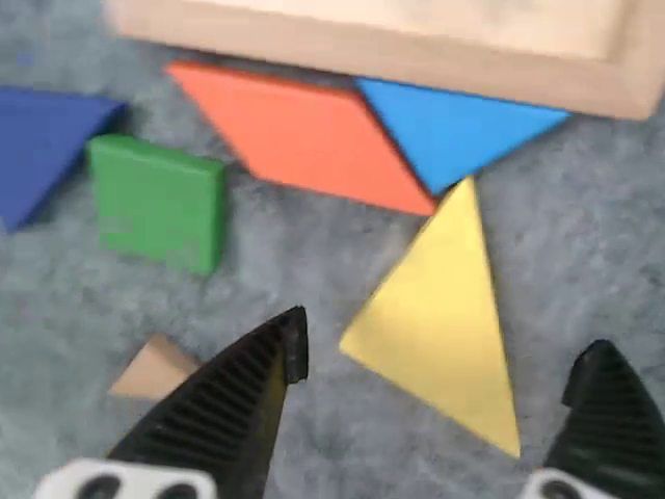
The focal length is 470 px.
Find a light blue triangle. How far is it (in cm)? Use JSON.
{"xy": [447, 125], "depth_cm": 11.2}
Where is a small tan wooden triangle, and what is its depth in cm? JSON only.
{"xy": [154, 369], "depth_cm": 16.8}
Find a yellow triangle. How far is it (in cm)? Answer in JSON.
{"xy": [441, 311], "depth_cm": 13.8}
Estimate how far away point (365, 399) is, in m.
0.17
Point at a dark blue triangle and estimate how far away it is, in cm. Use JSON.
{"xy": [42, 141], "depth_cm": 13.2}
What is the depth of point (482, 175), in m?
0.12
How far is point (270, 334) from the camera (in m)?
0.11
